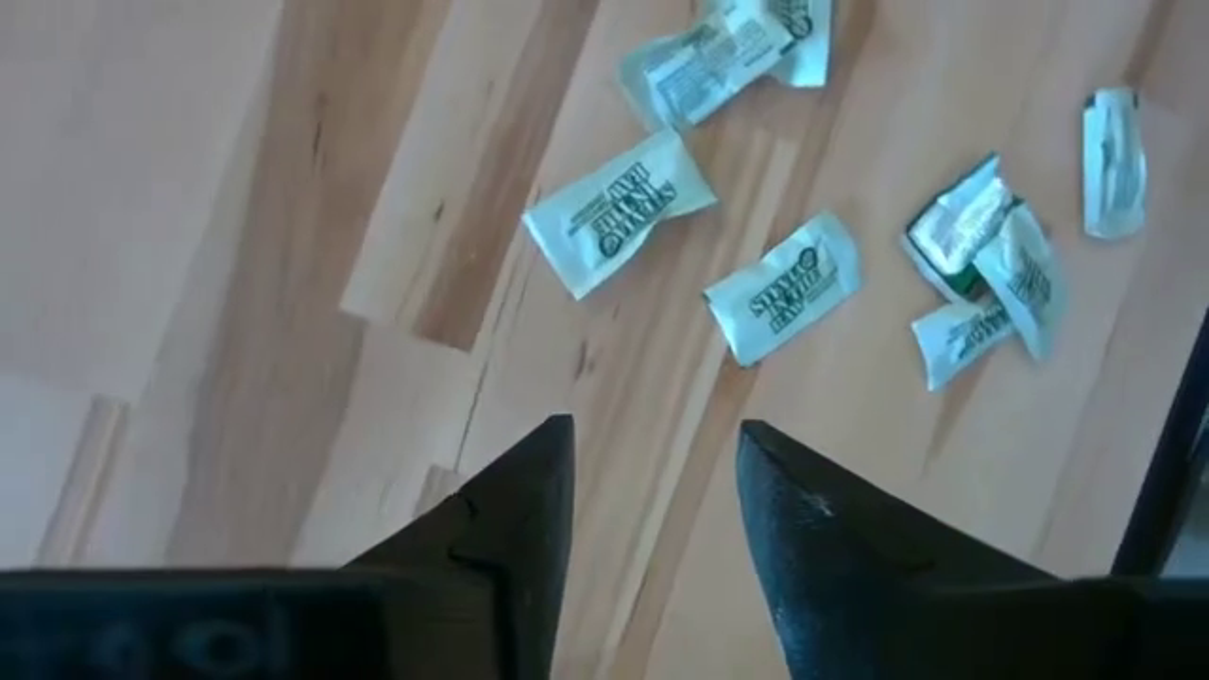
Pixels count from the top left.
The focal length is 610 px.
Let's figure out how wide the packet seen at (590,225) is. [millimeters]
29mm
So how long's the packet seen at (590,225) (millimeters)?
61mm
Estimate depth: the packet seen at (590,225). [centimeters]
20.8cm
